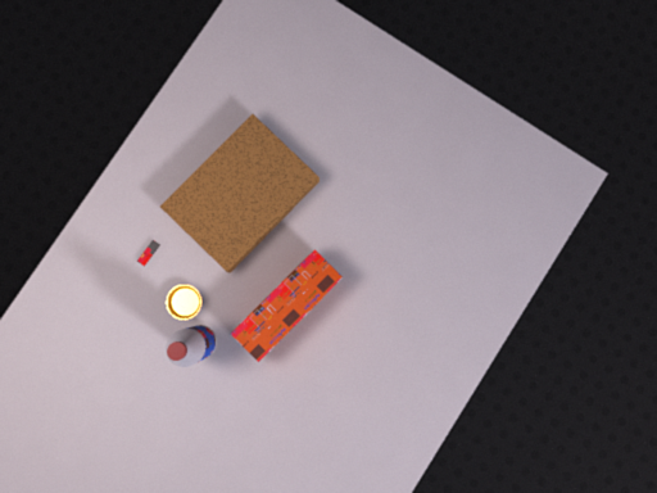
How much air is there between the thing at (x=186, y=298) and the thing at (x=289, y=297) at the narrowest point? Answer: 7.8 cm
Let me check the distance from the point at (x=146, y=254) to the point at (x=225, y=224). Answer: 17.0 cm
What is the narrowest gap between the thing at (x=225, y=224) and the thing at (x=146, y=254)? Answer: 5.5 cm
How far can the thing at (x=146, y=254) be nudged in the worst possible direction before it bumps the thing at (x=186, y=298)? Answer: 7.4 cm
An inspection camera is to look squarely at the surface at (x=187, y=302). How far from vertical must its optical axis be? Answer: 0 degrees
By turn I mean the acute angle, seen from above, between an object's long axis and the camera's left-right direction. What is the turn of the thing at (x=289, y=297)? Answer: 45 degrees
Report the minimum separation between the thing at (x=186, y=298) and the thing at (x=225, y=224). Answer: 6.6 cm
